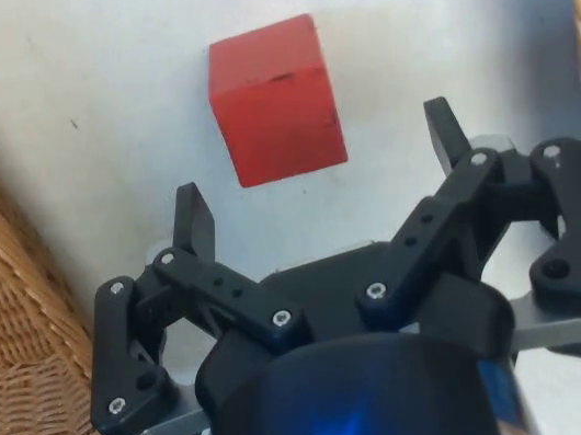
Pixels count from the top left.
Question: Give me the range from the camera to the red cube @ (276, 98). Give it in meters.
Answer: About 0.266 meters

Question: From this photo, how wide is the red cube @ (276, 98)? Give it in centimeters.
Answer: About 4.8 centimeters

